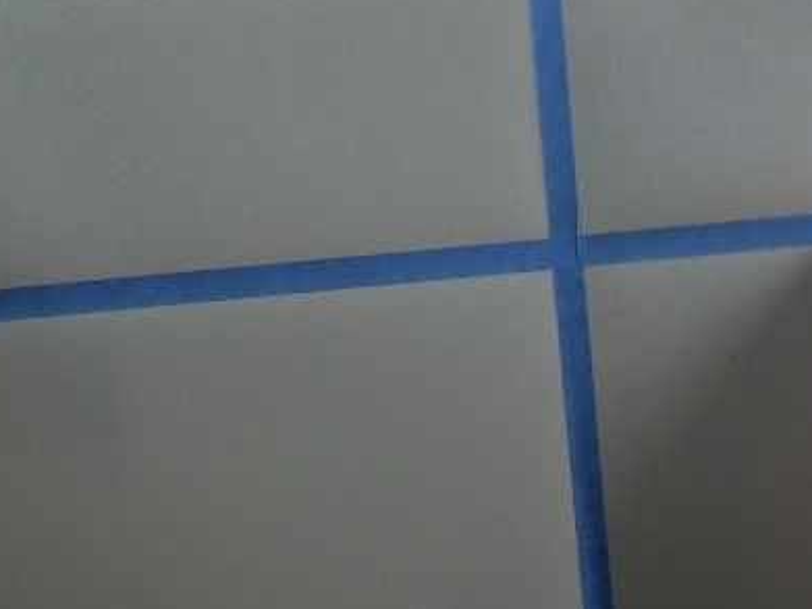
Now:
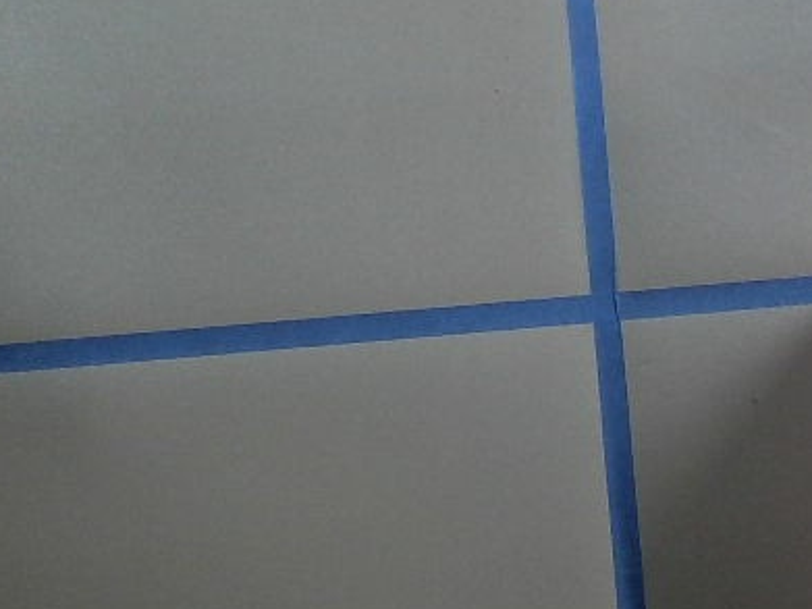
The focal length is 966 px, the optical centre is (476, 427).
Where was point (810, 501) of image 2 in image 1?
[791, 466]
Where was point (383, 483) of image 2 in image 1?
[321, 450]
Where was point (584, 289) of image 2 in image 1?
[542, 232]
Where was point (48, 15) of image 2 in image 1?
out of view
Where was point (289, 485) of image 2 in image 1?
[217, 453]
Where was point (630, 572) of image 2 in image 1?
[594, 544]
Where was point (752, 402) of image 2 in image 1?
[729, 357]
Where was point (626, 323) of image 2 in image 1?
[588, 270]
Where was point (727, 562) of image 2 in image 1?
[700, 532]
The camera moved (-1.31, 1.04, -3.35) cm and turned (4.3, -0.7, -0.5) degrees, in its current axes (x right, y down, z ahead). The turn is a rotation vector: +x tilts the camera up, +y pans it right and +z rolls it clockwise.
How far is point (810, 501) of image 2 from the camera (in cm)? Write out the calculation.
Match in image 1: (791, 466)
Lens distortion: small
Without the rotation = (791, 466) rotated by (-4.3, 0.7, 0.5) degrees = (805, 542)
Disparity in y = 542 - 501 = 41 px
Pixels from centre = 542 - 427 = 115 px
Depth = (focal length * move down - pixels from centre * move ahead) / disparity = (966 * 1.04 - 115 * (-3.35)) / 41 = (1004.64 - (-385.25)) / 41 = 1389.89 / 41 = 33.9 cm
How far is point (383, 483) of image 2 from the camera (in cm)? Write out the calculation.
Match in image 1: (321, 450)
Lens distortion: small
Without the rotation = (321, 450) rotated by (-4.3, 0.7, 0.5) degrees = (332, 521)
Disparity in x = 332 - 383 = -51 px
Pixels from centre = 332 - 476 = -144 px
Depth = (focal length * move right - pixels from centre * move ahead) / disparity = (966 * (-1.31) - (-144) * (-3.35)) / (-51) = (-1265.46 - 482.4) / (-51) = -1747.86 / (-51) = 34.3 cm
